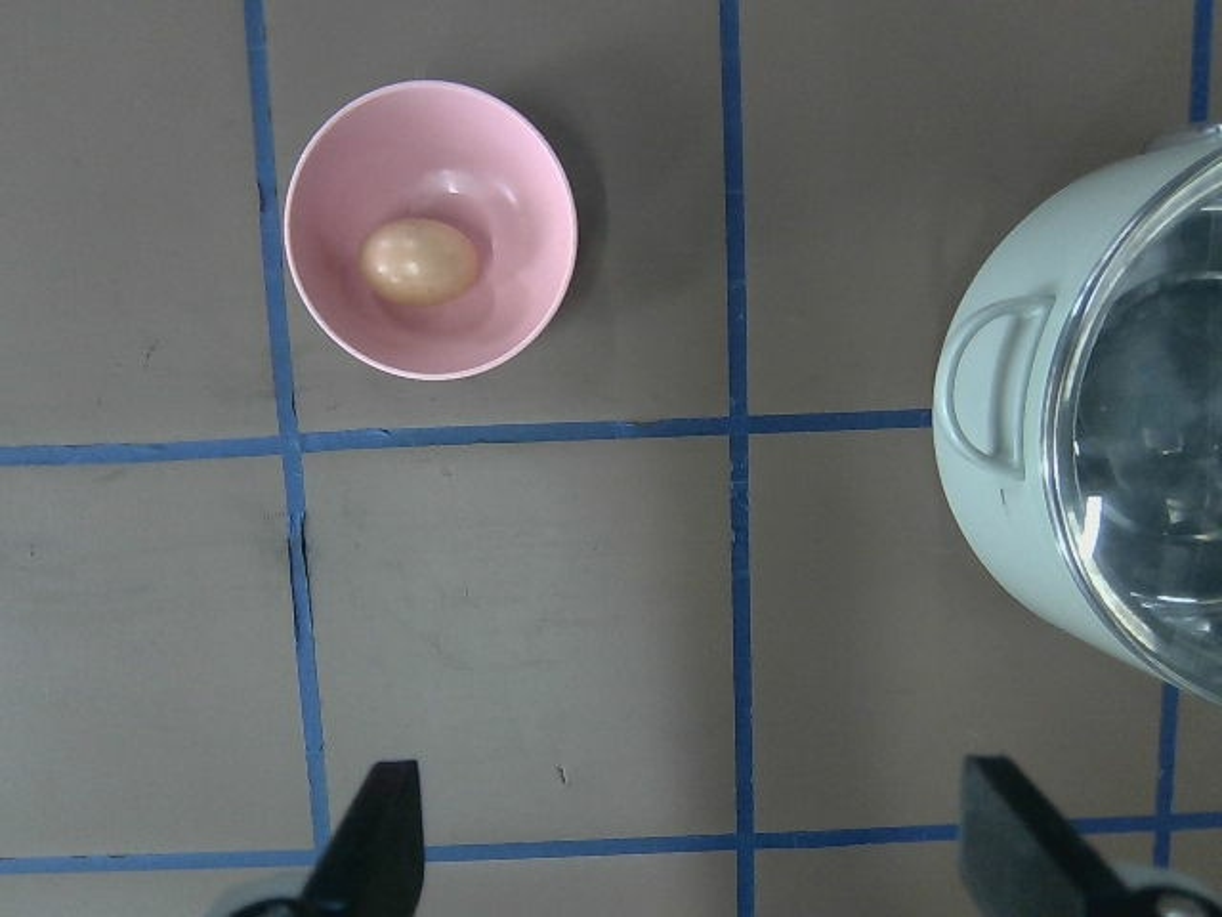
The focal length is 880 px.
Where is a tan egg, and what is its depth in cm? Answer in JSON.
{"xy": [417, 262], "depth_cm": 42.6}
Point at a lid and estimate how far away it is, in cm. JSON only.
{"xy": [1135, 392], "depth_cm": 42.9}
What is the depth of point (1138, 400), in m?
0.430
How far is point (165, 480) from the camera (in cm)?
47.7
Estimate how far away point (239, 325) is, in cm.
46.7
